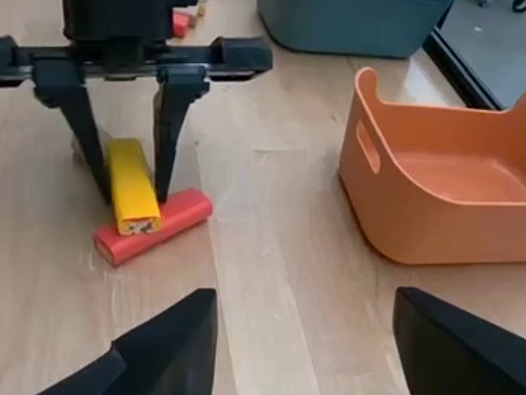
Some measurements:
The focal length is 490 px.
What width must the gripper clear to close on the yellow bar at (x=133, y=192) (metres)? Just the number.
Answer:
0.023
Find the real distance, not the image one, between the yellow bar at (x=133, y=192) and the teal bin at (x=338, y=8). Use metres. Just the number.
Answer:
0.306
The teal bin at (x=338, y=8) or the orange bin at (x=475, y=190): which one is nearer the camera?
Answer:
orange bin
